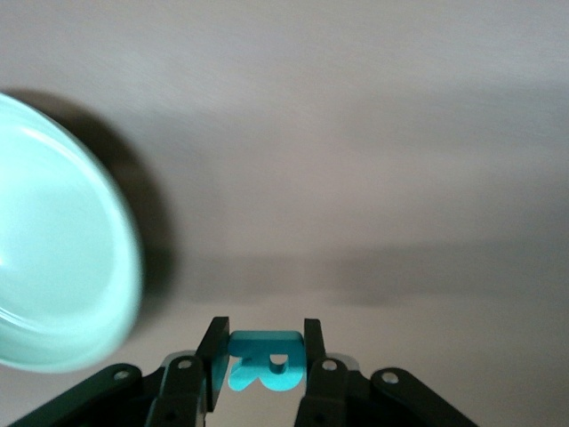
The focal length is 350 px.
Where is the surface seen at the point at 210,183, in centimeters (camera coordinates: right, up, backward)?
(-4.9, 2.1, -21.9)

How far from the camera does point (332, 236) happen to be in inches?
8.59

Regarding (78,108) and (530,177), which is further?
(78,108)

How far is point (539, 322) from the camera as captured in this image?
0.718ft

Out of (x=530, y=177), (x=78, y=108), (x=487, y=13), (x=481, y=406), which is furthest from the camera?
(x=481, y=406)

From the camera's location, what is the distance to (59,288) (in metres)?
0.255

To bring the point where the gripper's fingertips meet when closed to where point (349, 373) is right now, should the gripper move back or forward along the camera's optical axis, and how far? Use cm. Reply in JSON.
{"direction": "back", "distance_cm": 4.6}

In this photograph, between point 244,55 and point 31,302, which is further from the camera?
point 31,302

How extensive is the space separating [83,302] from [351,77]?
0.795 feet

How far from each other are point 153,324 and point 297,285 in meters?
0.117

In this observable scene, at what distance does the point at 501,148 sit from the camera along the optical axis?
0.189m

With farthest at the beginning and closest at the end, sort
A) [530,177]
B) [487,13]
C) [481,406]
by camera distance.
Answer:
1. [481,406]
2. [530,177]
3. [487,13]

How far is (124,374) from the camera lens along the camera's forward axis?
10.8 cm

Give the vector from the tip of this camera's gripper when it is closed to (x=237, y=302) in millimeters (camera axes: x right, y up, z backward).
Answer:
(-25, 2, -79)

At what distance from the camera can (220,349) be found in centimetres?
13.9

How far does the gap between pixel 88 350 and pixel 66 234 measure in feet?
0.274

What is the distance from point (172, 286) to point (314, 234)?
110 mm

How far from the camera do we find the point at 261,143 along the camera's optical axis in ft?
0.677

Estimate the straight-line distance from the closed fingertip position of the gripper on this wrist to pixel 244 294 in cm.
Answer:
7.9

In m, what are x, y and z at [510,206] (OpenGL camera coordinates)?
(0.129, 0.006, -0.198)

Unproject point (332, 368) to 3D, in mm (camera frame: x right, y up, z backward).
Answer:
(15, -51, -115)

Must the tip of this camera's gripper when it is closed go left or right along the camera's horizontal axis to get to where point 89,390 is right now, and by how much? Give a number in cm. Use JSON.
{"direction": "left", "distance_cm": 4.8}

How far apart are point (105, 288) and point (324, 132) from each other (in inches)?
7.45

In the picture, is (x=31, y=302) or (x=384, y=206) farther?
(x=31, y=302)

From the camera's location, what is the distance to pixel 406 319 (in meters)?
0.230

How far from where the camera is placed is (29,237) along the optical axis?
0.806ft

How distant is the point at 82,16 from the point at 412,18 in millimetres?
186
